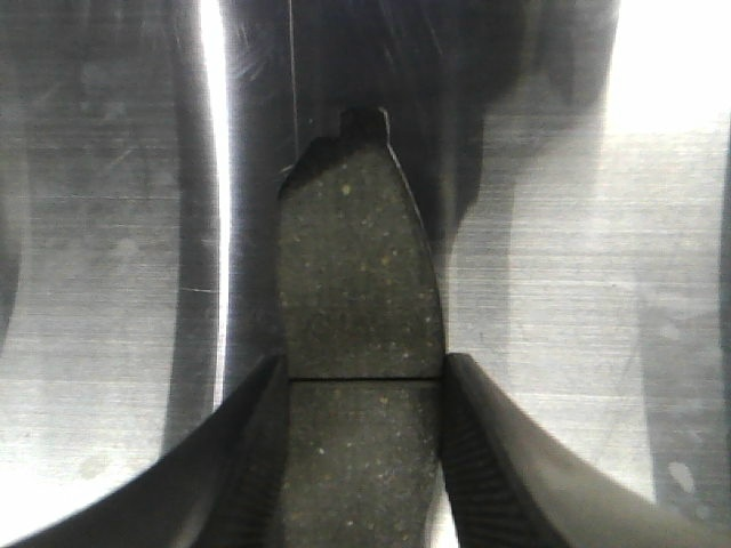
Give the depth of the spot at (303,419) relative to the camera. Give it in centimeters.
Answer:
About 12.0cm
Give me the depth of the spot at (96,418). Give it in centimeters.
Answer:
About 16.0cm
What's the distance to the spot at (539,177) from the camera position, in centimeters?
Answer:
About 14.9cm
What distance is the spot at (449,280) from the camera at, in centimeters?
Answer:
About 15.3cm
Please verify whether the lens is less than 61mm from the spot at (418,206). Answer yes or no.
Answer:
No
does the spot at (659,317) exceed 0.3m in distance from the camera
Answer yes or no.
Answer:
No
